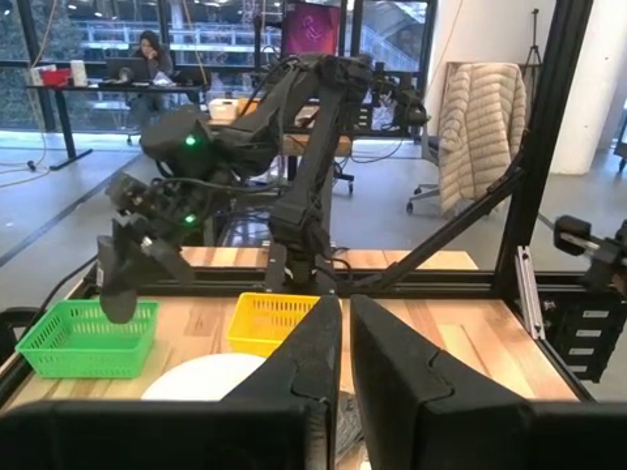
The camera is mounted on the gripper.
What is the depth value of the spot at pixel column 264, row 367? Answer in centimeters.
around 6.7 cm

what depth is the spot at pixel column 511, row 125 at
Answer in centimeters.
around 290.3 cm

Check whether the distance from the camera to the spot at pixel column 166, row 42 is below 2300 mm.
no

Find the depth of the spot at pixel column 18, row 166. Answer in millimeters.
around 3996 mm

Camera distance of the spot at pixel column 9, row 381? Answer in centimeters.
around 52.0 cm

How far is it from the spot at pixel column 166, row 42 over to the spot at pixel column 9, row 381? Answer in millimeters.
around 4117 mm

